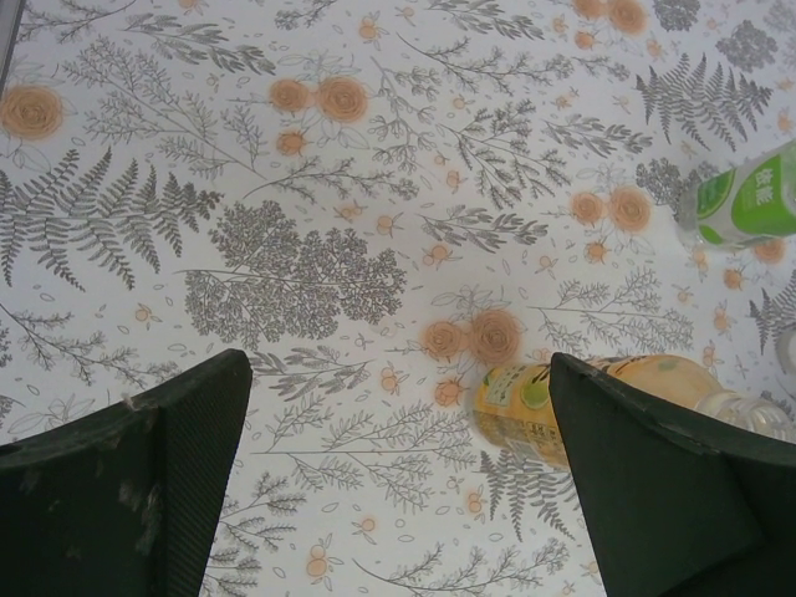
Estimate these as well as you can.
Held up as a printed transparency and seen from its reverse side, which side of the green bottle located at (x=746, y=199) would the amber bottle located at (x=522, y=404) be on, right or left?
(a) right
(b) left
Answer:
(a)
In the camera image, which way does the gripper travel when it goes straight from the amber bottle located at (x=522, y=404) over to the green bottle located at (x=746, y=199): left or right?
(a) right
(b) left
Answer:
(a)
